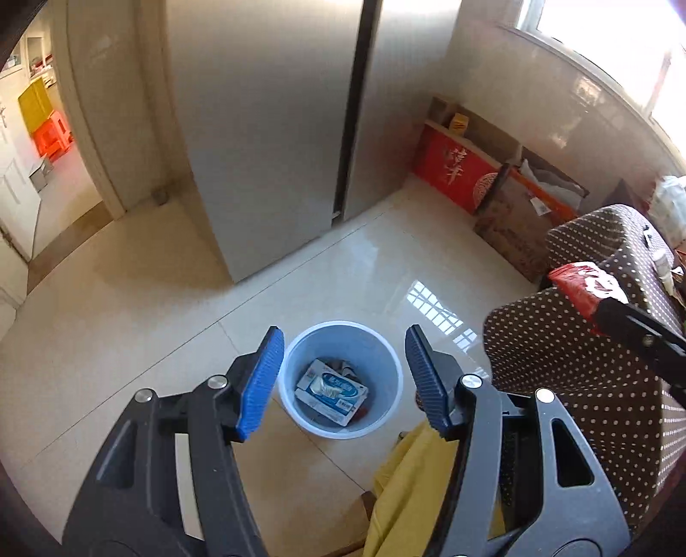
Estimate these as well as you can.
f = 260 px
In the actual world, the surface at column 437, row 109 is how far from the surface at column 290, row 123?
855 millimetres

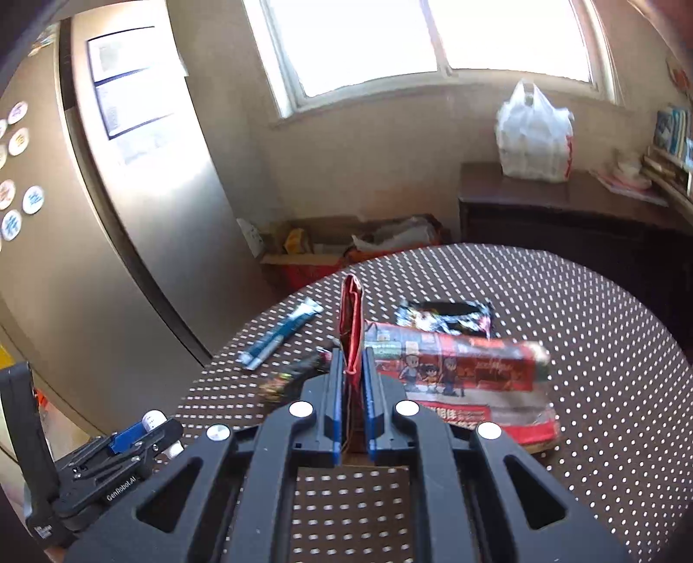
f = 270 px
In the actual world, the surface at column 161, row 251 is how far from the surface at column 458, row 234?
1149 millimetres

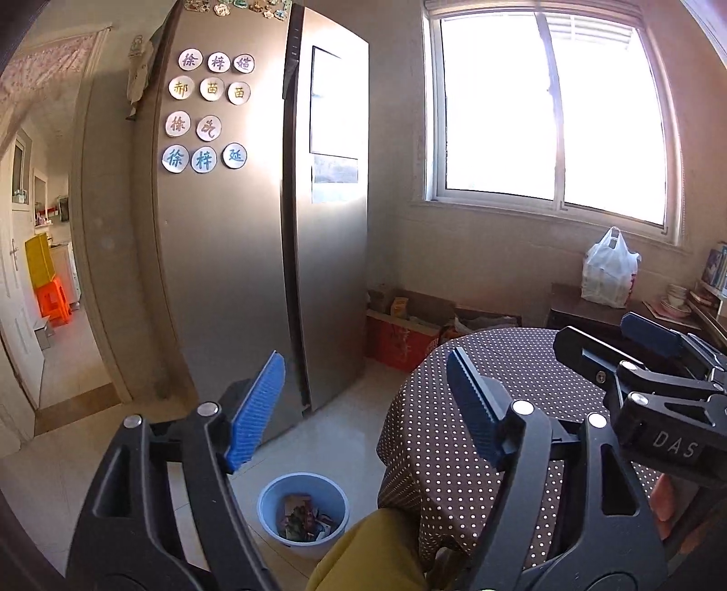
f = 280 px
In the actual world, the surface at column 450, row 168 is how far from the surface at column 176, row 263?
1455 millimetres

